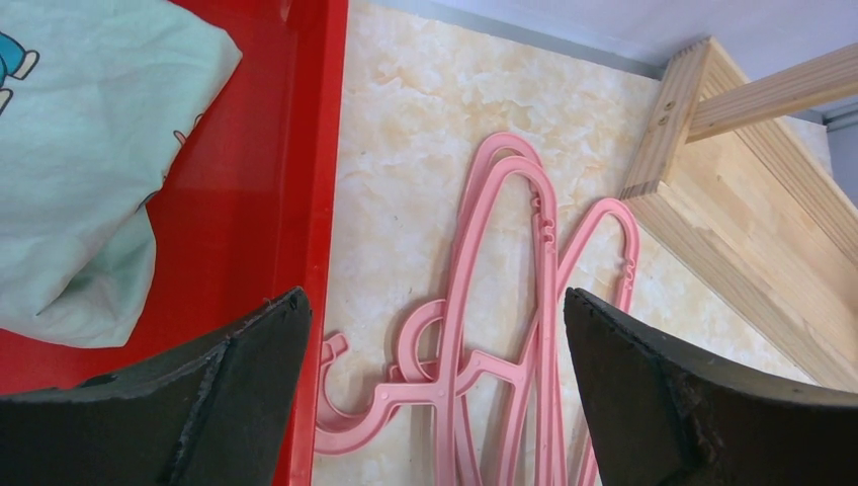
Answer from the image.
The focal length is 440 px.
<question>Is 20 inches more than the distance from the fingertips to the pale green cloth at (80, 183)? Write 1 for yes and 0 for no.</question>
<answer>1</answer>
